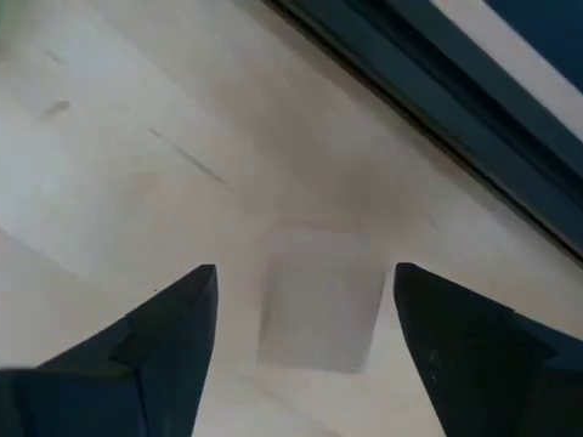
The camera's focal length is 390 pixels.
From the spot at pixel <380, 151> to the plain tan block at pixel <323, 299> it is 1.9 inches.
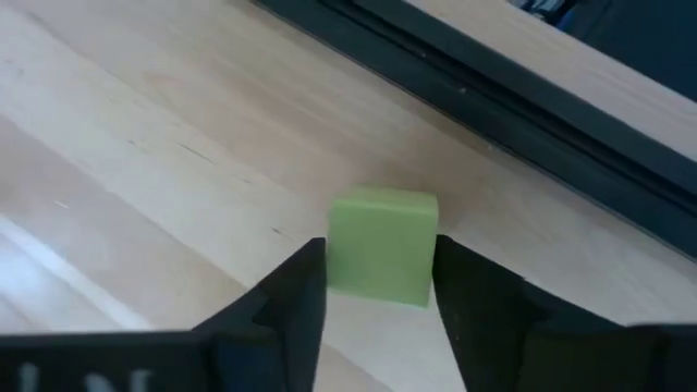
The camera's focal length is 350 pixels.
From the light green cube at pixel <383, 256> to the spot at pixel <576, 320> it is 2.0 inches.
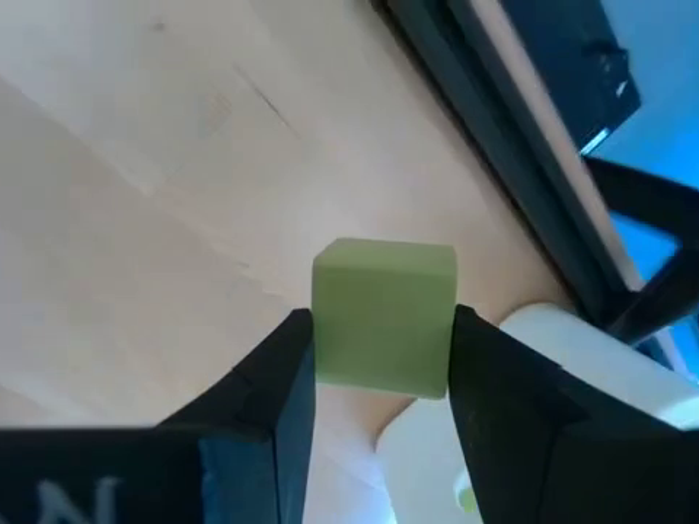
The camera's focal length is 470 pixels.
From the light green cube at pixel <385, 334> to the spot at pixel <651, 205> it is 7.9 inches.
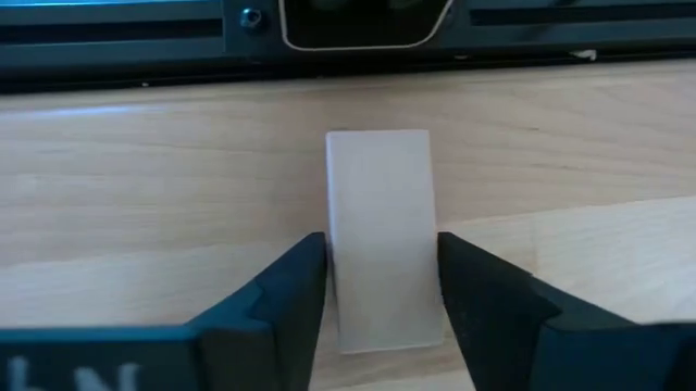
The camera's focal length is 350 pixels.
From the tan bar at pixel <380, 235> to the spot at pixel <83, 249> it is 3.2 inches.
